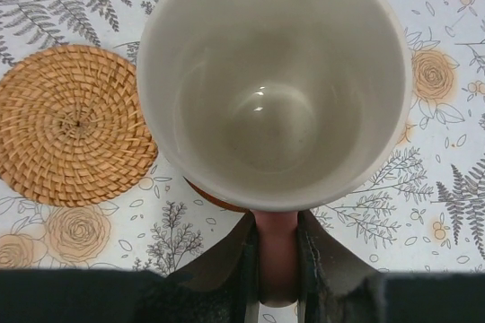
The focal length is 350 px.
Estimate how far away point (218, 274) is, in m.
0.076
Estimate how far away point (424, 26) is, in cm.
28.3
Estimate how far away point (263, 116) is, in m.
0.148
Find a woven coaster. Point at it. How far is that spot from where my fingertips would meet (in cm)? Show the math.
Where the fingertips would meet: pixel (279, 213), depth: about 14.9 cm
Woven coaster: pixel (73, 144), depth: about 22.3 cm
Forward = object depth - fingertip depth = 22.3 - 14.9 = 7.4 cm
Right of the fingertips: about -13.2 cm
Down from the fingertips: about -3.4 cm
Distance = sqrt(forward^2 + right^2 + down^2) = sqrt(7.4^2 + (-13.2)^2 + (-3.4)^2) = 15.5 cm
